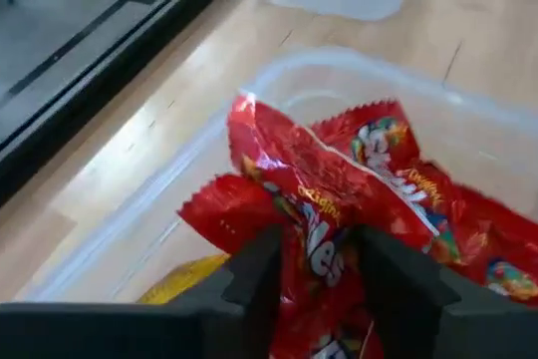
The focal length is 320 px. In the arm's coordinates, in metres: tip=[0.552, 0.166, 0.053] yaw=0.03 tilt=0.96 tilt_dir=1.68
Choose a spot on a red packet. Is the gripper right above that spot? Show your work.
Red packet: pixel (312, 194)
Spot straight below the gripper: (320, 238)
Gap right in the picture: about -0.002 m
Gap up in the picture: about 0.004 m
Picture right, in the arm's axes = (cos(yaw), sin(yaw)) = (cos(0.03), sin(0.03)) = (1.000, 0.030)
Picture up, in the arm's axes = (-sin(yaw), cos(yaw)) = (-0.030, 1.000)
Move = gap right * picture right + gap up * picture up = -0.002 * (1.000, 0.030) + 0.004 * (-0.030, 1.000) = (-0.002, 0.004) m
Goal = tip + move = (0.552, 0.166) + (-0.002, 0.004) = (0.550, 0.170) m
Distance to move = sqrt((-0.002)^2 + 0.004^2) = 0.004 m
Lined up (within 0.02 m)? 0.004 < 0.02, so yes
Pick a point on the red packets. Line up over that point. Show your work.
Red packets: pixel (338, 189)
Spot straight below the gripper: (320, 238)
Gap right in the picture: about 0.006 m
Gap up in the picture: about 0.008 m
Picture right, in the arm's axes = (cos(yaw), sin(yaw)) = (cos(0.03), sin(0.03)) = (1.000, 0.030)
Picture up, in the arm's axes = (-sin(yaw), cos(yaw)) = (-0.030, 1.000)
Move = gap right * picture right + gap up * picture up = 0.006 * (1.000, 0.030) + 0.008 * (-0.030, 1.000) = (0.006, 0.008) m
Goal = tip + move = (0.552, 0.166) + (0.006, 0.008) = (0.558, 0.174) m
Distance to move = sqrt(0.006^2 + 0.008^2) = 0.010 m
Lined up before moving (within 0.02 m)? 0.010 < 0.02, so yes
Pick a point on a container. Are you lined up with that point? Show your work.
Container: pixel (527, 130)
Spot straight below the gripper: (320, 238)
Gap right in the picture: about 0.118 m
Gap up in the picture: about 0.081 m
Picture right, in the arm's axes = (cos(yaw), sin(yaw)) = (cos(0.03), sin(0.03)) = (1.000, 0.030)
Picture up, in the arm's axes = (-sin(yaw), cos(yaw)) = (-0.030, 1.000)
Move = gap right * picture right + gap up * picture up = 0.118 * (1.000, 0.030) + 0.081 * (-0.030, 1.000) = (0.116, 0.085) m
Goal = tip + move = (0.552, 0.166) + (0.116, 0.085) = (0.668, 0.251) m
Distance to move = sqrt(0.116^2 + 0.085^2) = 0.144 m
Lined up (within 0.02 m)? 0.144 >= 0.02, so no
